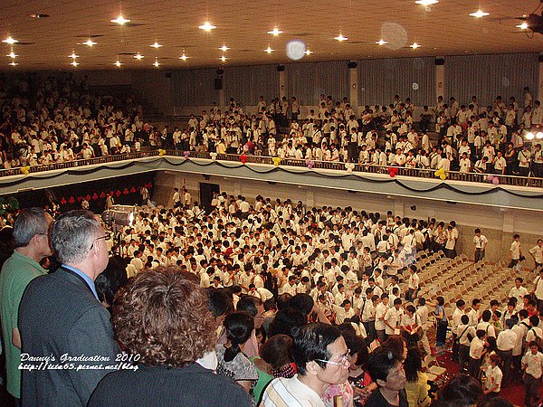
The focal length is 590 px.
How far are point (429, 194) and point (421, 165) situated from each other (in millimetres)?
963

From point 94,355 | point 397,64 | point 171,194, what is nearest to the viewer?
point 94,355

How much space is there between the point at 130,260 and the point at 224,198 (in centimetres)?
924

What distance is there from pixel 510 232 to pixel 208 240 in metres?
9.07

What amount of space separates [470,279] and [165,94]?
20.7 metres

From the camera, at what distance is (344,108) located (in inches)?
923

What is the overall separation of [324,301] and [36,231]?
9098 mm

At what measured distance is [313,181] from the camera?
21.0 metres

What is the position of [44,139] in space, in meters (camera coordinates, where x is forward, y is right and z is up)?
(21.97, -8.44, 2.38)

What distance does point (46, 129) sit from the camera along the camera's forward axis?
2244 centimetres

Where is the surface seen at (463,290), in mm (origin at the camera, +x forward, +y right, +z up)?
(14203, 4630, -2103)

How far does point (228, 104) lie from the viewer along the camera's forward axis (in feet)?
96.4

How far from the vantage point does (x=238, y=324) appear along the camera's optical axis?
4.45 metres

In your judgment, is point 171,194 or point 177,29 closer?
point 177,29

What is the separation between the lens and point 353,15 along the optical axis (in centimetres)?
1012

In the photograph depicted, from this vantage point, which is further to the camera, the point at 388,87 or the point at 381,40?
the point at 388,87

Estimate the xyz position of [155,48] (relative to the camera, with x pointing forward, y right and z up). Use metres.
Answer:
(15.91, -3.14, 4.19)

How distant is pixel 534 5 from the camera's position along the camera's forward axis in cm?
877

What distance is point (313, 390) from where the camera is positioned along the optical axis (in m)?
3.11

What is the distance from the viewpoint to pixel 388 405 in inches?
174

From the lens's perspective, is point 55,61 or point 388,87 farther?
point 388,87

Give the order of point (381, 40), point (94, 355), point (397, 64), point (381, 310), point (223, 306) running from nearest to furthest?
point (94, 355), point (223, 306), point (381, 310), point (381, 40), point (397, 64)

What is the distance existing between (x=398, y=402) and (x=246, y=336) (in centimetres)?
136
